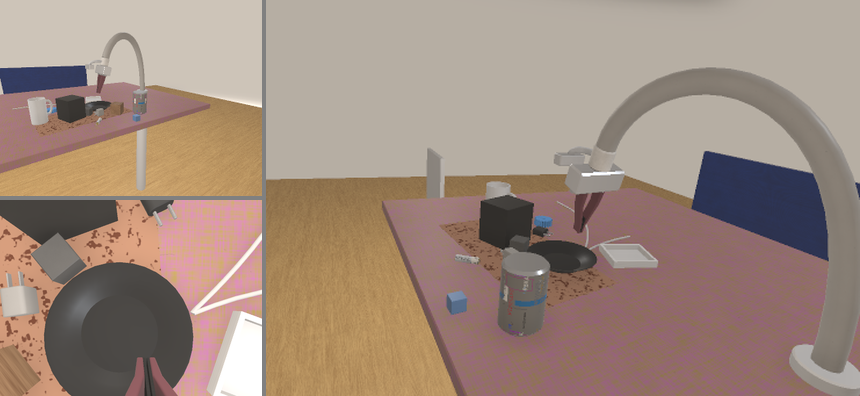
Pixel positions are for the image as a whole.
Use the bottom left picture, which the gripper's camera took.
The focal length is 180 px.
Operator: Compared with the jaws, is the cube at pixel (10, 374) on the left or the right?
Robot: Left, I think.
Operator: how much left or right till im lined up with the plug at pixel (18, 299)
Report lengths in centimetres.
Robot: 12.4 cm left, more or less.
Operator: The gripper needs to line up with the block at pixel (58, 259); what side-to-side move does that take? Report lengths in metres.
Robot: For the block at pixel (58, 259): 0.084 m left.
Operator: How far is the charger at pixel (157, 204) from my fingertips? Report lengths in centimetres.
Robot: Approximately 17.4 cm.
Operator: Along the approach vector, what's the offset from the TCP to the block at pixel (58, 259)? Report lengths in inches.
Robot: About 2.7 in along the axis.
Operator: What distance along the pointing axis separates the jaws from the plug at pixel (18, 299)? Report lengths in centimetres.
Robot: 6.0 cm ahead.
